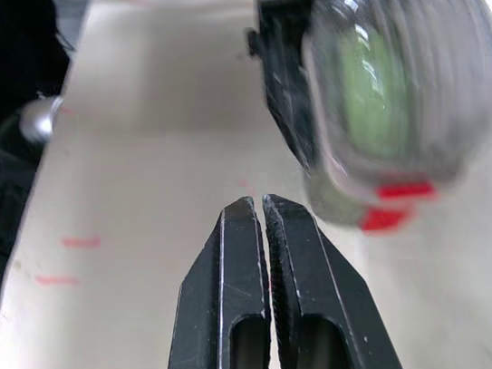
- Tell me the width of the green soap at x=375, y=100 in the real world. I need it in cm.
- 1.6 centimetres
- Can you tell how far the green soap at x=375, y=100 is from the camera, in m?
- 0.092 metres
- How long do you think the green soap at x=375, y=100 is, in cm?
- 3.5 centimetres
